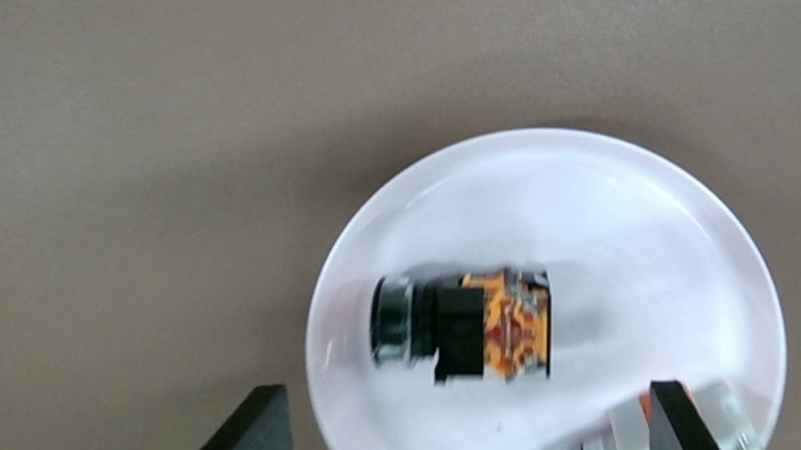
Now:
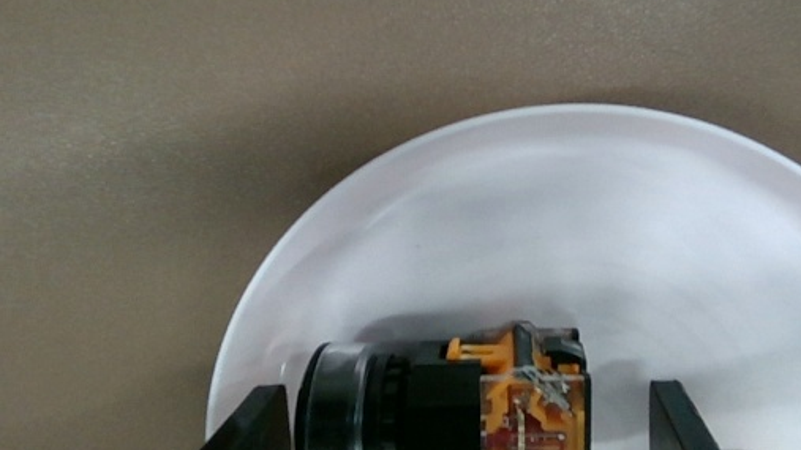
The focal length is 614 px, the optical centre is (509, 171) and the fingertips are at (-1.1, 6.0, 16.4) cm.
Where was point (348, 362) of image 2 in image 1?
[400, 288]
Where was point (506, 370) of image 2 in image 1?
[499, 291]
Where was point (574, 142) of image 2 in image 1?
[545, 151]
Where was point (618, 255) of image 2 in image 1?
[573, 223]
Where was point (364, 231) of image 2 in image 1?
[406, 208]
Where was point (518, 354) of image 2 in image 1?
[507, 283]
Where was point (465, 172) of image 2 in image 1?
[474, 169]
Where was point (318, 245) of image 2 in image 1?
[378, 216]
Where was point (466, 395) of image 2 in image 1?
[475, 307]
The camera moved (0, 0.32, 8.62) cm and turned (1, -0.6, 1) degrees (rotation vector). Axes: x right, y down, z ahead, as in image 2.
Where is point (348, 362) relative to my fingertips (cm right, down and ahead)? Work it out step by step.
In image 1: (400, 288)
Lens distortion: small
With the camera's turn undone = (400, 288) rotated by (-1, 0.6, -1) degrees = (408, 301)
Disparity in y = 301 - 362 = -61 px
Pixels from centre = 301 - 171 = 130 px
Depth = (focal length * move down - pixels from centre * move ahead) / disparity = (614 * 0.32 - 130 * 8.62) / (-61) = (196.48 - 1120.6) / (-61) = -924.12 / (-61) = 15.1 cm
Right of the camera = (x - centre x) * depth / focal length = (348 - 509) * 15.1 / 614 = -4.0 cm
Down from the camera = (y - centre y) * depth / focal length = (362 - 171) * 15.1 / 614 = 4.7 cm
Offset = (right, down, depth) - fingertips = (-4.0, 4.7, 15.1) - (-1.1, 6.0, 16.4) = (-2.9, -1.3, -1.3) cm
Between the fingers? maybe
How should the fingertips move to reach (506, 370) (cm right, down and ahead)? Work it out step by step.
In image 1: (499, 291)
Lens distortion: small
With the camera's turn undone = (499, 291) rotated by (-1, 0.6, -1) degrees = (508, 302)
Disparity in y = 302 - 370 = -68 px
Pixels from centre = 302 - 171 = 131 px
Depth = (focal length * move down - pixels from centre * move ahead) / disparity = (614 * 0.32 - 131 * 8.62) / (-68) = (196.48 - 1129.22) / (-68) = -932.74 / (-68) = 13.7 cm
Right of the camera = (x - centre x) * depth / focal length = (506 - 509) * 13.7 / 614 = -0.1 cm
Down from the camera = (y - centre y) * depth / focal length = (370 - 171) * 13.7 / 614 = 4.4 cm
Offset = (right, down, depth) - fingertips = (-0.1, 4.4, 13.7) - (-1.1, 6.0, 16.4) = (1.0, -1.6, -2.7) cm
Between the fingers? maybe
